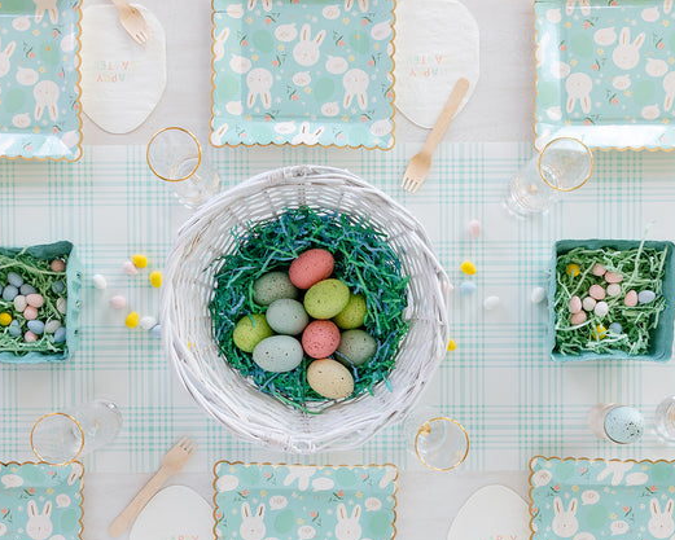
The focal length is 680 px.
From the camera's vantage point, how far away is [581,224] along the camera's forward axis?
3.46 ft

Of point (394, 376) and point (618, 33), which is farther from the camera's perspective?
point (618, 33)

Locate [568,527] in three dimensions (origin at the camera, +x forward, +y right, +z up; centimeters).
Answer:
(103, 35, -39)

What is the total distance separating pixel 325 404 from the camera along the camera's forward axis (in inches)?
35.8

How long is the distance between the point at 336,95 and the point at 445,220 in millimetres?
249

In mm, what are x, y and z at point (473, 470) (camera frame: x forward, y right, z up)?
(1032, 205, -304)

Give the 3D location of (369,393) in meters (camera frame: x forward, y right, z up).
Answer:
(0.88, 0.04, -0.16)

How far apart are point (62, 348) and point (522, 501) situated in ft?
2.35

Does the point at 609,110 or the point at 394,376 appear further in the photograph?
the point at 609,110

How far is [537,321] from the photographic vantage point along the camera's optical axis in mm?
1044

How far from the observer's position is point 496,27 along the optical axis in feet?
3.48

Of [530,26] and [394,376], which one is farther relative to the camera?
[530,26]

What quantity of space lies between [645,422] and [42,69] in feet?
3.46

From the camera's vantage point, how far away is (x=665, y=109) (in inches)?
41.5

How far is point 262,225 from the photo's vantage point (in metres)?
0.90

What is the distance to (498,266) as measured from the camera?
3.43 ft

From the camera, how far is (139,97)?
1025mm

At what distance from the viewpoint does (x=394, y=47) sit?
102cm

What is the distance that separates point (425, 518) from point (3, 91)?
0.91 metres

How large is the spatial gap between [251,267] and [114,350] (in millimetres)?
291

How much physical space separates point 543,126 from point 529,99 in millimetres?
52
